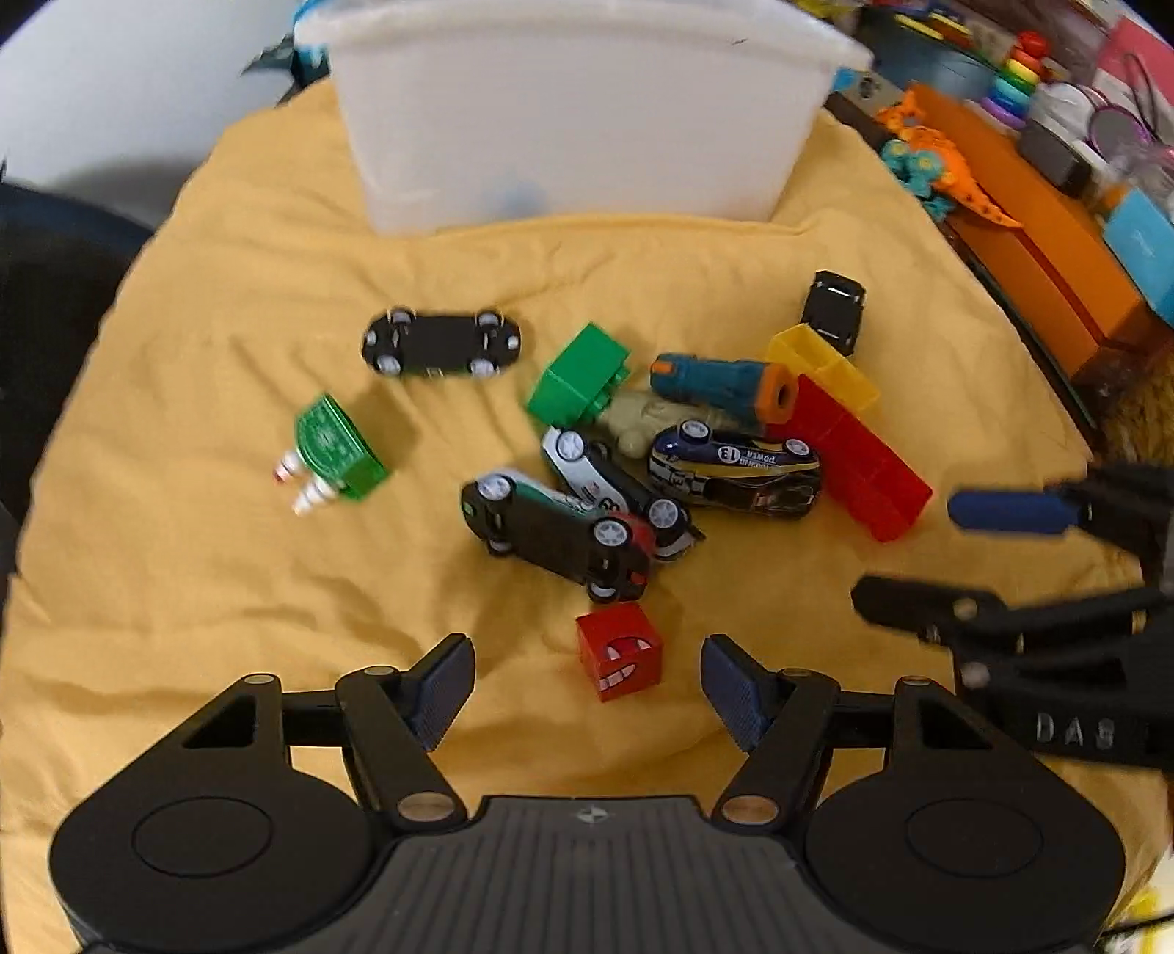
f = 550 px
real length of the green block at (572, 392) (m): 0.039
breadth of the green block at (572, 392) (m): 0.024
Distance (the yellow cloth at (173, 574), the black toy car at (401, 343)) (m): 0.128
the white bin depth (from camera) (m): 0.187
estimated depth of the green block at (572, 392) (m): 0.182
